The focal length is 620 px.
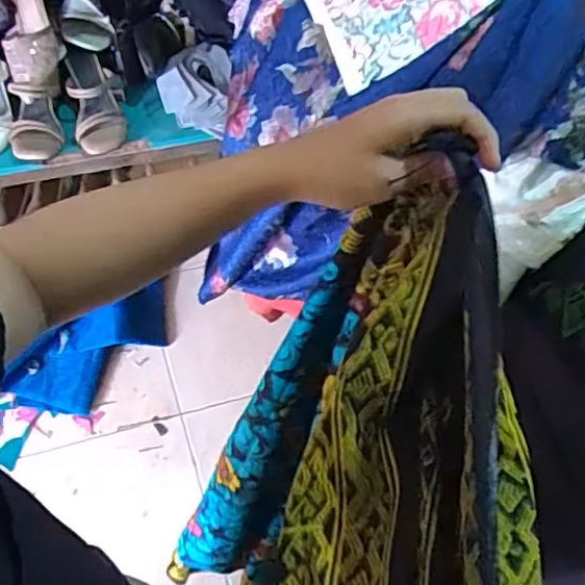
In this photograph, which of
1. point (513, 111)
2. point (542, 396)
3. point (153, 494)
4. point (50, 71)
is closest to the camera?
point (513, 111)

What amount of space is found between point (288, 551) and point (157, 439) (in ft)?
3.558

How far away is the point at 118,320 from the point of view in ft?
5.006

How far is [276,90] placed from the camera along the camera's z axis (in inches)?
31.30

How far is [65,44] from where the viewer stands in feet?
3.569

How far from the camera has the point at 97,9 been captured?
1111 mm

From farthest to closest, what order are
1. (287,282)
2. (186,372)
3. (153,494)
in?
(186,372) > (153,494) > (287,282)

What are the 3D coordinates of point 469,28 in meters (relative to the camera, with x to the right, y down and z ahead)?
(0.178, -0.268, 0.673)

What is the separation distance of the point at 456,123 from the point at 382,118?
43 mm

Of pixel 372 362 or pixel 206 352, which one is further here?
pixel 206 352

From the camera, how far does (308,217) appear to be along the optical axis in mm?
814

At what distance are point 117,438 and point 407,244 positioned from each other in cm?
115.4

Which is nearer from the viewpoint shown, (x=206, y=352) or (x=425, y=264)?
(x=425, y=264)

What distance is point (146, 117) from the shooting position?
3.758 feet

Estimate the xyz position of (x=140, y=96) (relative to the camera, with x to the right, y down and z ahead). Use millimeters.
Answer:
(-277, -354, 1127)

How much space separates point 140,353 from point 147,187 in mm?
1198

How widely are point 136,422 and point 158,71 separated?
789 millimetres

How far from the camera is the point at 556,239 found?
66.5 cm

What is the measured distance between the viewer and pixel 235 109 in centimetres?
85.8

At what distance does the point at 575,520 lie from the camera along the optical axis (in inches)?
28.69

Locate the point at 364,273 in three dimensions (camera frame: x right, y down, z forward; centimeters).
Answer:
(5.4, -1.4, 48.4)

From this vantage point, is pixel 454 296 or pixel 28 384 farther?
pixel 28 384

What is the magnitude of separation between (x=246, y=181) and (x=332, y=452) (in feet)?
0.586
